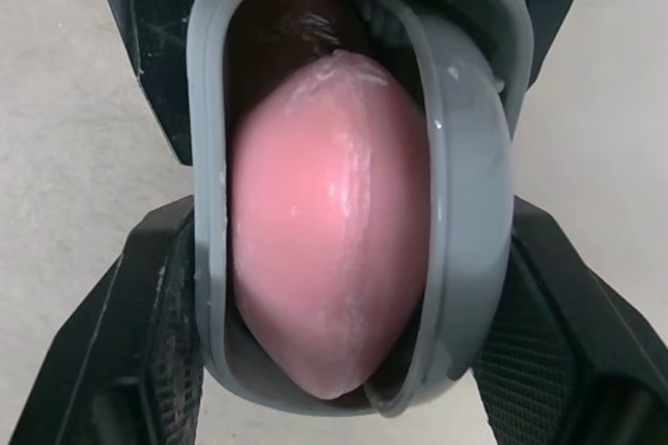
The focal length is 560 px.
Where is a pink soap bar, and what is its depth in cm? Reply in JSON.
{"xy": [329, 157], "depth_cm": 6.0}
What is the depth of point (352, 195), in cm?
5.9
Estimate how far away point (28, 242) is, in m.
0.142
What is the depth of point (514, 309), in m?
0.066
